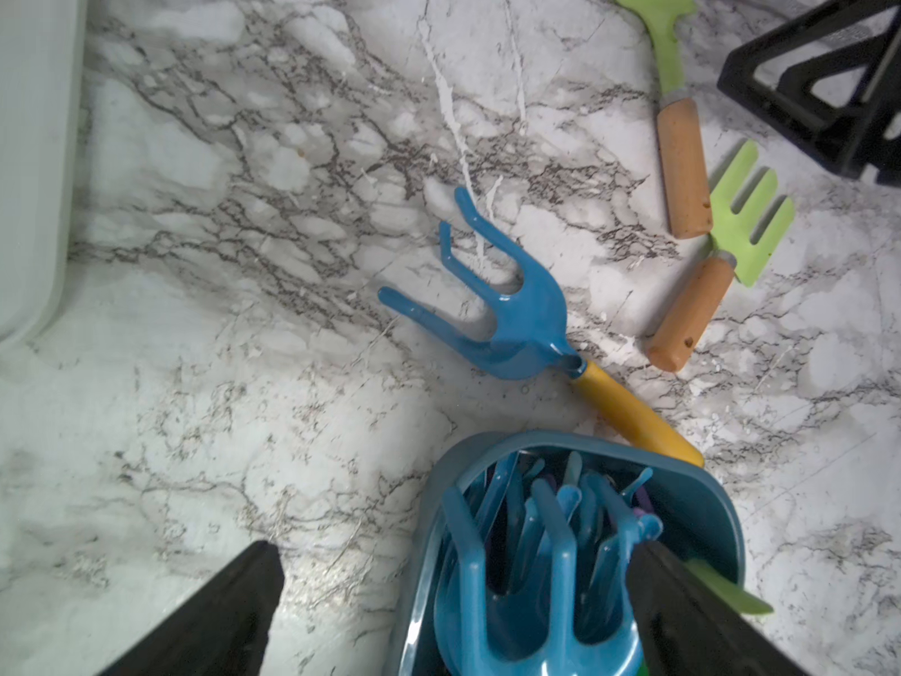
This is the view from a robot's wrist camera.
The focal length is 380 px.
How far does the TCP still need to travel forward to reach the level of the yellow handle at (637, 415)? 11.5 cm.
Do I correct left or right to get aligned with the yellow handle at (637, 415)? Right.
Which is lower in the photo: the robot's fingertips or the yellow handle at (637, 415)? The robot's fingertips.
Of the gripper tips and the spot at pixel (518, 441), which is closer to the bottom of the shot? The gripper tips.
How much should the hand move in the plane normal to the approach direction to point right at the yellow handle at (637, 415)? Right by 10.9 cm, down by 4.4 cm.
